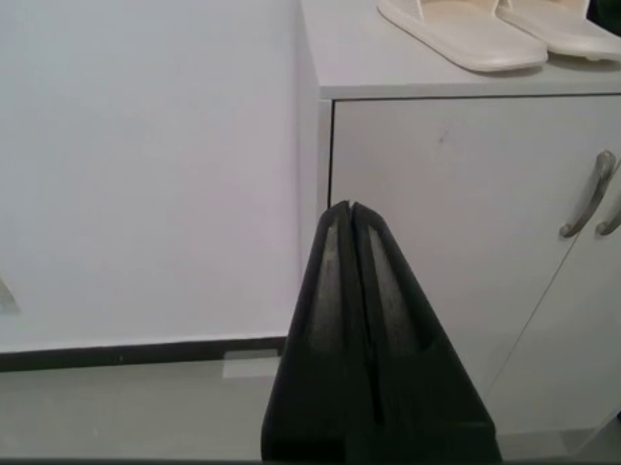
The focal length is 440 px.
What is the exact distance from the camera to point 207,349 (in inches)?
39.51

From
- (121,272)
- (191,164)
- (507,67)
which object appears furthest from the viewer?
(121,272)

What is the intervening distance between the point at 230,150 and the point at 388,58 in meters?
0.383

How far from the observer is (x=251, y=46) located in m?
0.587

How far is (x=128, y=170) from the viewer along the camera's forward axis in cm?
69.0

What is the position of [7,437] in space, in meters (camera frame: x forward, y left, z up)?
(0.897, 0.629, -0.425)

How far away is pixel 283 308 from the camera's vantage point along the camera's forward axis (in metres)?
0.941

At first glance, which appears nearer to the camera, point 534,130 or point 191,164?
point 534,130

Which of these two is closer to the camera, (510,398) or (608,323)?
(608,323)

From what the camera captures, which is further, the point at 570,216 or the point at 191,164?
the point at 191,164

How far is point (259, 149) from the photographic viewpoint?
2.245ft

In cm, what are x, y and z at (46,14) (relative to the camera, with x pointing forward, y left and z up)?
(54.1, 32.8, 27.1)

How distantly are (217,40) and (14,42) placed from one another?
25.6 cm

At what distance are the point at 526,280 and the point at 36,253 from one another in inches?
31.16

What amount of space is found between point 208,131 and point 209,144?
0.020 metres

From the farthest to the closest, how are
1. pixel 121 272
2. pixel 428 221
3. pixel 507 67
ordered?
pixel 121 272
pixel 428 221
pixel 507 67

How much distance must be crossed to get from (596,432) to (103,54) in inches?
41.63

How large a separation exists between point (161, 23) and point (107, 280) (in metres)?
0.500

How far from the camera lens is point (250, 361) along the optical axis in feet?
3.391

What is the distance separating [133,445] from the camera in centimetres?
89.9

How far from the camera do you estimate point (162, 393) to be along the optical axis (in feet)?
3.198

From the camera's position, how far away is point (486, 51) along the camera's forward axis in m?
0.332

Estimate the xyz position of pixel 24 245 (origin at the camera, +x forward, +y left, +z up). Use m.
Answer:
(0.769, 0.505, -0.024)
